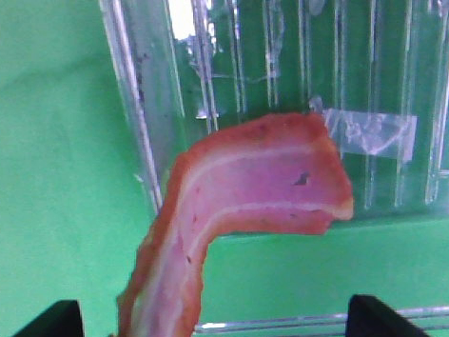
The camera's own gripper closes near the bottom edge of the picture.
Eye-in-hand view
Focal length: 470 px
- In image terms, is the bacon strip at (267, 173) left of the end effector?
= no
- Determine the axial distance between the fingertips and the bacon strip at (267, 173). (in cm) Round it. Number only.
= 6
